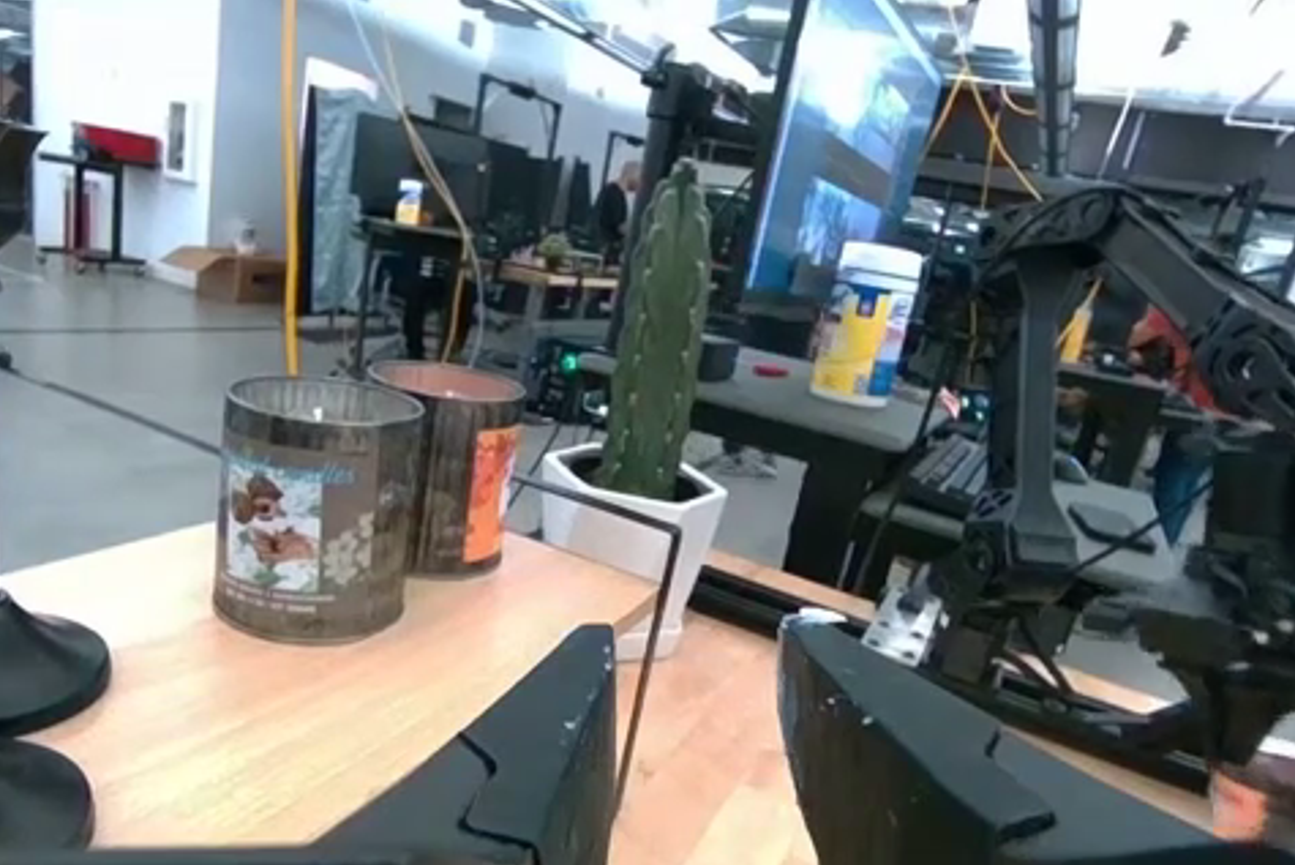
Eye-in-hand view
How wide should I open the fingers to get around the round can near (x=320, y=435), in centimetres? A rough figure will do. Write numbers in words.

Seven centimetres

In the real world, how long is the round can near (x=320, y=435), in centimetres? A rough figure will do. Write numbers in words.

Eleven centimetres

